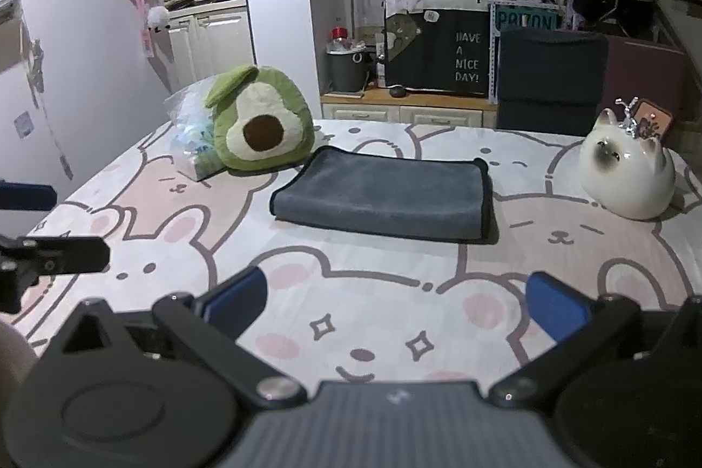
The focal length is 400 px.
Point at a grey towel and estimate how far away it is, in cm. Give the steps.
Location: (354, 192)
Opposite edges: (286, 185), (491, 202)
Size in the image = √((491 − 286)² + (202 − 185)²) = 206 px
Physical size ≈ 30.5 cm
Distance from the camera = focal length × physical size ÷ size in the image = 400 × 30.5 ÷ 206 = 59.2 cm
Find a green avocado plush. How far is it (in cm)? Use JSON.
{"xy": [264, 127], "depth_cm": 65.4}
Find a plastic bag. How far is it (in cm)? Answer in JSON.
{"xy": [192, 146], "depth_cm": 64.3}
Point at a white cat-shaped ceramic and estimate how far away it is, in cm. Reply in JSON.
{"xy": [627, 173], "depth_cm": 50.2}
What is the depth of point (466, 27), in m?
2.143
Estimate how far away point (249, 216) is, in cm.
57.0
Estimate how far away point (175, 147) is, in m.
0.655
